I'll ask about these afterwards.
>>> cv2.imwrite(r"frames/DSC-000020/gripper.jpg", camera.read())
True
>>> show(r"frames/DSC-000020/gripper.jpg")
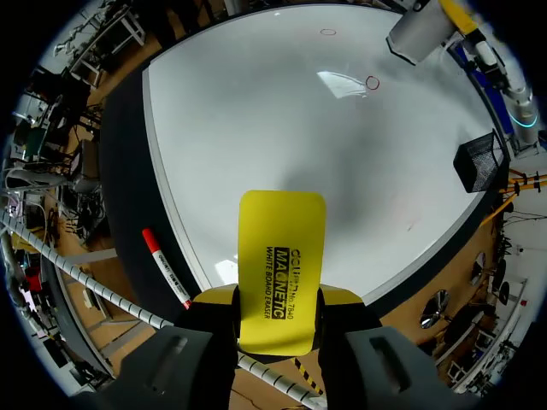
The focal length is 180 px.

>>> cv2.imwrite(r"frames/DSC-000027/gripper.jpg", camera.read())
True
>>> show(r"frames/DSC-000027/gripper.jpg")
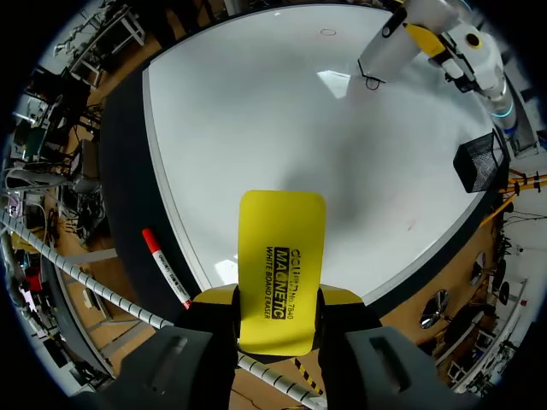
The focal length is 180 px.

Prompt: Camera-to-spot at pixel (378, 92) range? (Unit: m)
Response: 0.202 m

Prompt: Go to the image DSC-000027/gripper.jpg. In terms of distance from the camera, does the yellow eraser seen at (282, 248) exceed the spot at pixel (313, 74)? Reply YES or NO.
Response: NO

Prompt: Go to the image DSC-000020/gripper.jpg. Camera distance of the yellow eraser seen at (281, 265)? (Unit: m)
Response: 0.090 m

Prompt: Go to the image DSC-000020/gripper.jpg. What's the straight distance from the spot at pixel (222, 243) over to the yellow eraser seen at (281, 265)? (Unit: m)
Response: 0.132 m

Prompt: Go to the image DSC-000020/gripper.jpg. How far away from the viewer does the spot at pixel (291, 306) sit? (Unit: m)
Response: 0.087 m

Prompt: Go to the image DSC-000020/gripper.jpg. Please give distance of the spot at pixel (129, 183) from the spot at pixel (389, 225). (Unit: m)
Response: 0.390 m

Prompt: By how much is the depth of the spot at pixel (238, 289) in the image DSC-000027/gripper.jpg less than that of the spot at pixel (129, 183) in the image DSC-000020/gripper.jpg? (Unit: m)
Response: 0.128 m

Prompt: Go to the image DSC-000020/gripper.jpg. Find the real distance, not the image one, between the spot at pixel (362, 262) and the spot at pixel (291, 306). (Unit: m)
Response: 0.146 m

